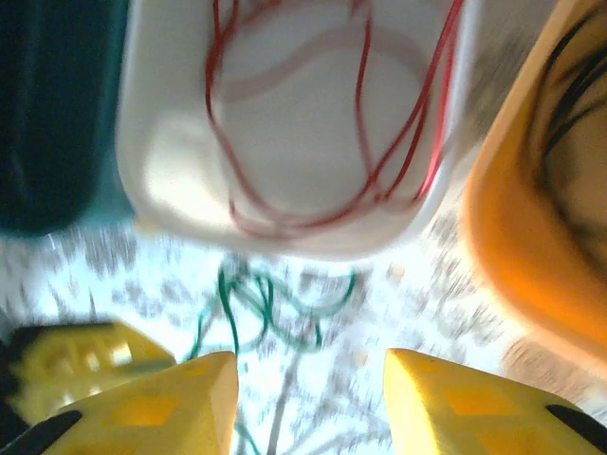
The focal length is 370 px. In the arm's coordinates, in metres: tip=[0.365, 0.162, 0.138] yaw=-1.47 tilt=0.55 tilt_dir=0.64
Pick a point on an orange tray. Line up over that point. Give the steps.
Orange tray: pixel (512, 237)
Going straight down, the gripper lands at: (375, 292)
Gap right in the image ≈ 0.072 m
Gap up in the image ≈ 0.031 m
Image right, in the arm's axes = (cos(yaw), sin(yaw)) = (cos(-1.47), sin(-1.47)) = (0.101, -0.995)
Image up, in the arm's axes = (-sin(yaw), cos(yaw)) = (0.995, 0.101)
Move = gap right × image right + gap up × image up = 0.072 × (0.101, -0.995) + 0.031 × (0.995, 0.101) = (0.038, -0.069) m
Goal = tip + move = (0.365, 0.162) + (0.038, -0.069) = (0.403, 0.093) m
Length of the move = √(0.038² + (-0.069)²) = 0.079 m
Lined up before moving (within 0.02 m)? 0.079 ≥ 0.02, so no
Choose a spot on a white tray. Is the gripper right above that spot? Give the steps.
White tray: pixel (161, 189)
Going straight down, the gripper lands at: (375, 292)
Gap right in the image ≈ -0.103 m
Gap up in the image ≈ 0.061 m
Image right, in the arm's axes = (cos(yaw), sin(yaw)) = (cos(-1.47), sin(-1.47)) = (0.101, -0.995)
Image up, in the arm's axes = (-sin(yaw), cos(yaw)) = (0.995, 0.101)
Move = gap right × image right + gap up × image up = -0.103 × (0.101, -0.995) + 0.061 × (0.995, 0.101) = (0.050, 0.109) m
Goal = tip + move = (0.365, 0.162) + (0.050, 0.109) = (0.415, 0.271) m
Length of the move = √(0.050² + 0.109²) = 0.120 m
Lined up (within 0.02 m)? 0.120 ≥ 0.02, so no
